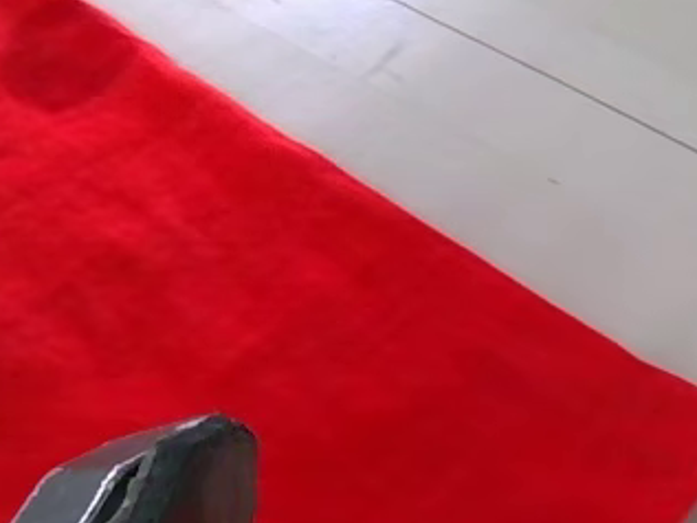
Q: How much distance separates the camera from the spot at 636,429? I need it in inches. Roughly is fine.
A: Close to 7 in.
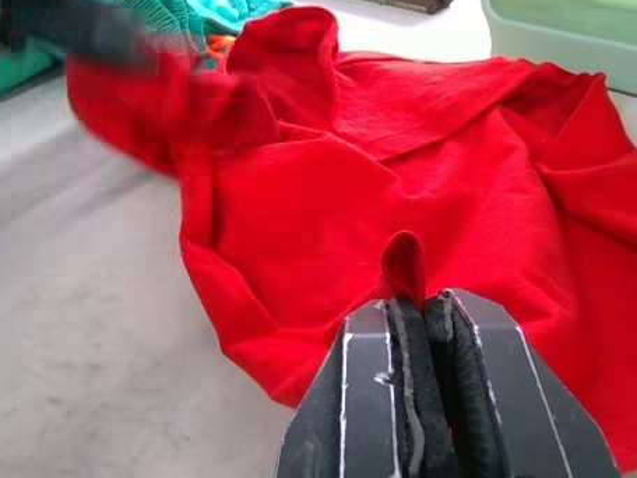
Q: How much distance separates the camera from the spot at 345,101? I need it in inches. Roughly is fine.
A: Close to 14 in.
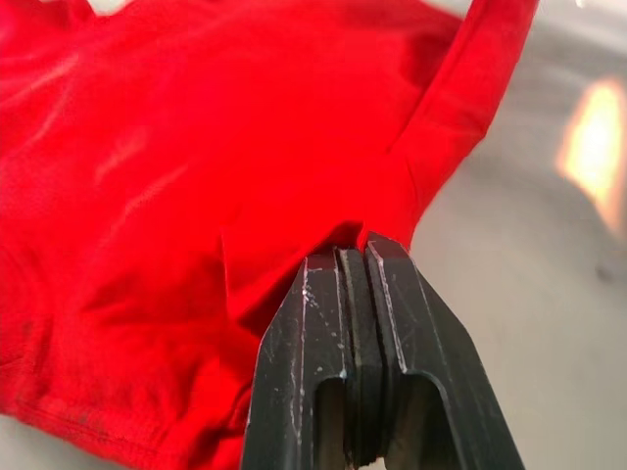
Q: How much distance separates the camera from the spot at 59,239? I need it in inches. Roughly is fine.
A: Close to 5 in.
